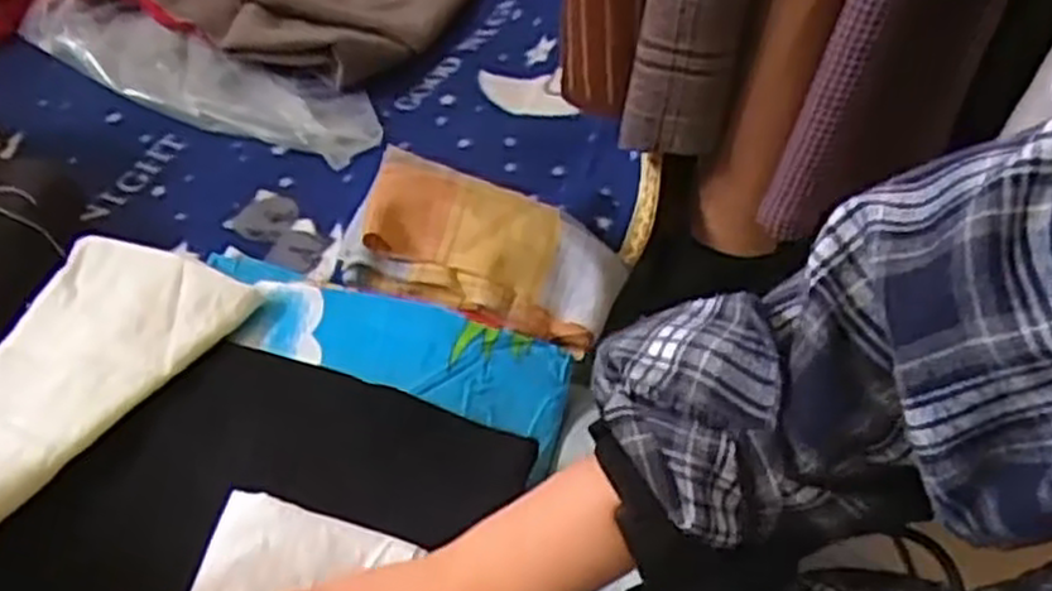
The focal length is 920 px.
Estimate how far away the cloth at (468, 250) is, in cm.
60.4
